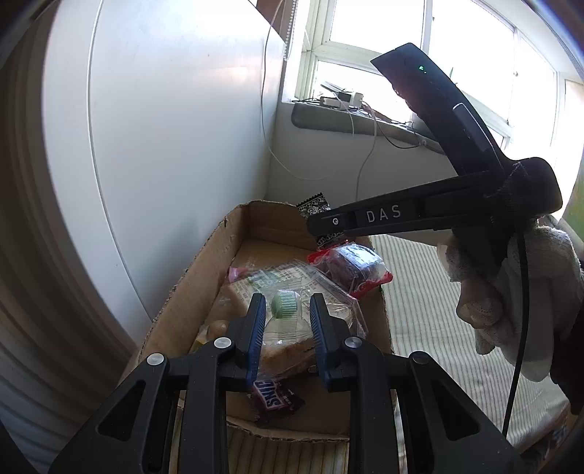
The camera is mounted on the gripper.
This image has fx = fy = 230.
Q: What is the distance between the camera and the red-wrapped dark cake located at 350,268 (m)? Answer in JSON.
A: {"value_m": 0.205}
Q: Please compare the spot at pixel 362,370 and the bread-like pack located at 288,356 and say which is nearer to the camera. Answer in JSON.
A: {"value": "spot at pixel 362,370"}
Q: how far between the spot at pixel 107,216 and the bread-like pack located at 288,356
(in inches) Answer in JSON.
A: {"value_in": 6.8}
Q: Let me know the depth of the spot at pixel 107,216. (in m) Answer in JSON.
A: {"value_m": 0.131}
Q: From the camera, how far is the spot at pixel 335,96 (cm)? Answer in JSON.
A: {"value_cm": 65.0}
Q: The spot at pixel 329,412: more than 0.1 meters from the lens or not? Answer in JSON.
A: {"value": true}
